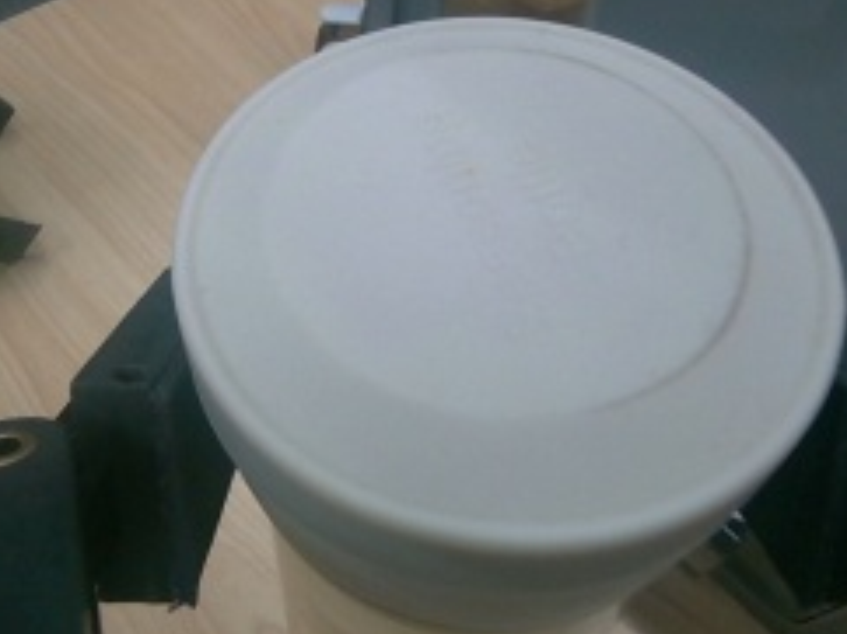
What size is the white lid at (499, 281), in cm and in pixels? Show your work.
True size ≈ 5.8 cm
Endpoints: (176, 281), (838, 281)
Size in the image = 838 - 176 = 662 px
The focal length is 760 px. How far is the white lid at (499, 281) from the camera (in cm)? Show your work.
Depth = focal length * true size / size in the image = 760 * 5.8 / 662 = 6.7 cm
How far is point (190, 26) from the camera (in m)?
0.456
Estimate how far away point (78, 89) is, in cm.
42.2
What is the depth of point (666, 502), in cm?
5.4
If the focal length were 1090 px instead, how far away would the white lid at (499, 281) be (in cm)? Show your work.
Depth = focal length * true size / size in the image = 1090 * 5.8 / 662 = 9.5 cm
